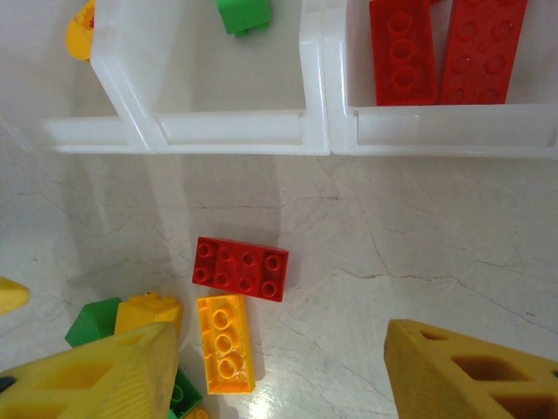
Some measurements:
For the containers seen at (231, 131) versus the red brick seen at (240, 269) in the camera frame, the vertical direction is up.
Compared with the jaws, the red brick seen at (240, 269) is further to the left in the image.
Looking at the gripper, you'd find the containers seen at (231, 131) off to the left in this shot.
